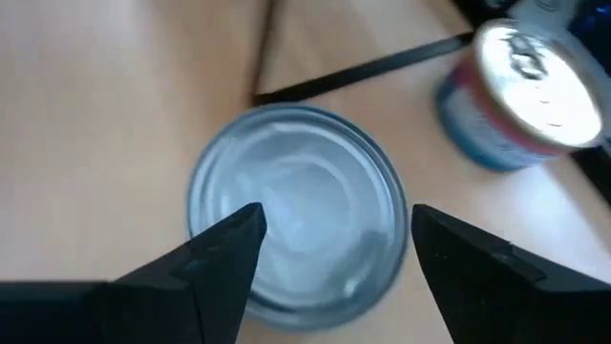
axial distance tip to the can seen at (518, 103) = 6.6 centimetres.
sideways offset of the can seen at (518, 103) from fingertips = Right: 9.8 centimetres.
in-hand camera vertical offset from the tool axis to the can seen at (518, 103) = Up: 3.3 centimetres.
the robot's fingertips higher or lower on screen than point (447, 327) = Higher.
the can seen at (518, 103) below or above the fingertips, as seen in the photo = Above.
